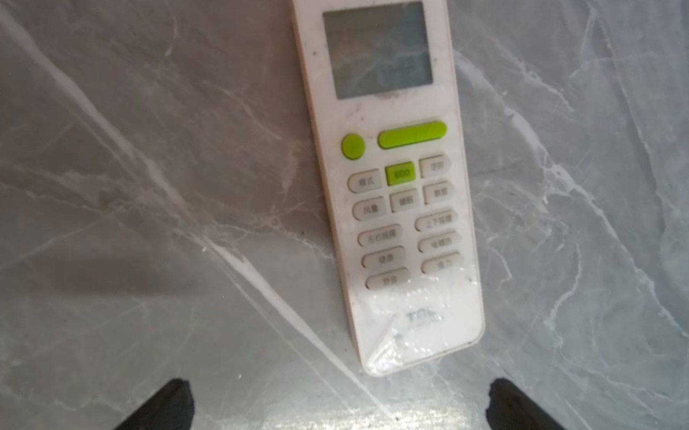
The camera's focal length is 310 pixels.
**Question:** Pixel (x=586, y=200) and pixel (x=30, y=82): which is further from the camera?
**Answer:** pixel (x=586, y=200)

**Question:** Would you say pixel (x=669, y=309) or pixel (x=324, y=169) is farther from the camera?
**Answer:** pixel (x=669, y=309)

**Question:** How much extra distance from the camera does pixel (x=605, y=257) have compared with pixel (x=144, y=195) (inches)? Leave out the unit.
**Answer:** 1.7

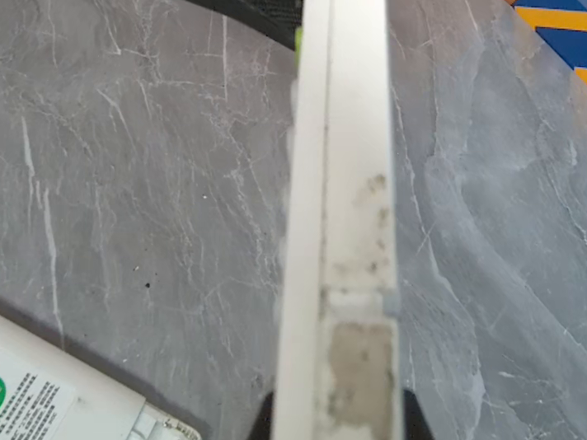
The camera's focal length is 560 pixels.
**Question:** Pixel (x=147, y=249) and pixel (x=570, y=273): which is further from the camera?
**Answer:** pixel (x=570, y=273)

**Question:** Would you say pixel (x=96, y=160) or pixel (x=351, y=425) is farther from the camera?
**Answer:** pixel (x=96, y=160)

